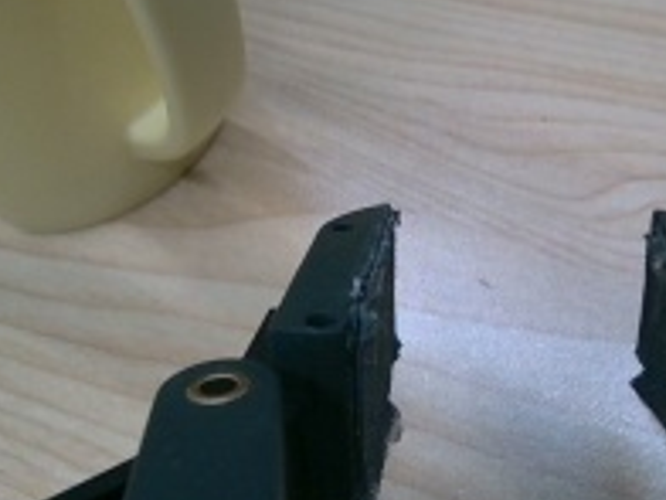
- Camera distance of the surface at 535,178, in cm? A rough figure will do.
- About 15 cm from the camera.
- When you look at this photo, can you tell me which of the two, the surface at 446,1 or the surface at 538,246, is positioned farther away from the camera that took it?
- The surface at 446,1 is further.
- closest to cam between the surface at 589,498 and the surface at 484,280?
- The surface at 589,498 is nearer the lens.
- camera to the surface at 253,304 longer than camera to the surface at 317,107?
- no
